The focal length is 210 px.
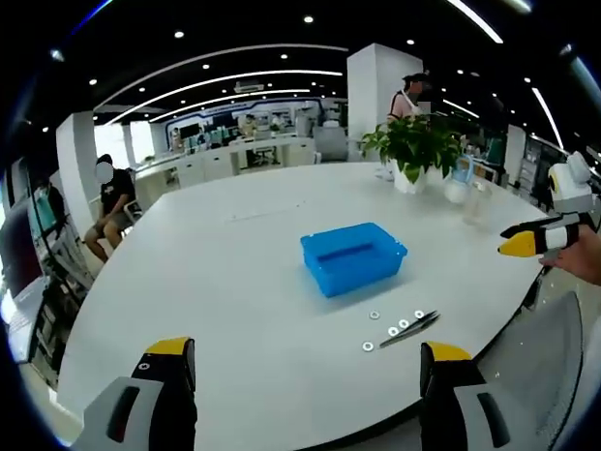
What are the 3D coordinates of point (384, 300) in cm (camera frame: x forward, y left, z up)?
(30.1, -13.9, -12.3)

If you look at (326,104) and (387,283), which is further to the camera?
(326,104)

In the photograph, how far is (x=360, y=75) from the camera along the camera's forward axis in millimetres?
2457

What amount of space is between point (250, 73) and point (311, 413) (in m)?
5.071

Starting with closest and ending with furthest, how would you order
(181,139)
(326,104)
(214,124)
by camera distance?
(181,139) < (214,124) < (326,104)

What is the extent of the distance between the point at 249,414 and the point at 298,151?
8.921 ft

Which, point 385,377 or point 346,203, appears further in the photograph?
point 346,203

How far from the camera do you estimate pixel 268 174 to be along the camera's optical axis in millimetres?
1035

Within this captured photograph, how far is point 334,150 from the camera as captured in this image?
2434mm

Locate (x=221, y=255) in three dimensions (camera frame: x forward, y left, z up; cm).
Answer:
(44.3, 18.4, -6.5)

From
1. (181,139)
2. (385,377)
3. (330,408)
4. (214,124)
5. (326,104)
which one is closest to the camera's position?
(330,408)

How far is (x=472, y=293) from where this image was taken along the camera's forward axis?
0.901 feet

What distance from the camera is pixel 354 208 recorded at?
24.16 inches

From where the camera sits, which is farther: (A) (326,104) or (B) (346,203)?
(A) (326,104)

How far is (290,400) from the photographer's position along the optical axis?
17.5 cm

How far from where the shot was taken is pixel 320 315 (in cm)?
29.0

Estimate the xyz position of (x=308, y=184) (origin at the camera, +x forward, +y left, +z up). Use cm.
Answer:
(84.1, -3.2, 17.2)

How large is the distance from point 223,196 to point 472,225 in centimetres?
93.6

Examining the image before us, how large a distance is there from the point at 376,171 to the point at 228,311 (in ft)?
3.200

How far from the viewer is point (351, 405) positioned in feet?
0.527

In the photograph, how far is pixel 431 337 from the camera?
22.4cm

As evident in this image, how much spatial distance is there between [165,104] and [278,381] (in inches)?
245.94

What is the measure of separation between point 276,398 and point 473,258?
508 mm
